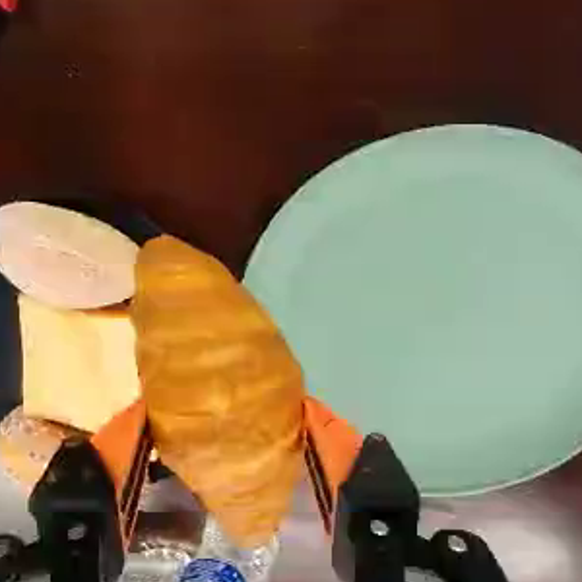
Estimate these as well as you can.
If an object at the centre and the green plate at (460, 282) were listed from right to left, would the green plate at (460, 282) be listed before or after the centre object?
before
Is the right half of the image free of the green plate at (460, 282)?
no
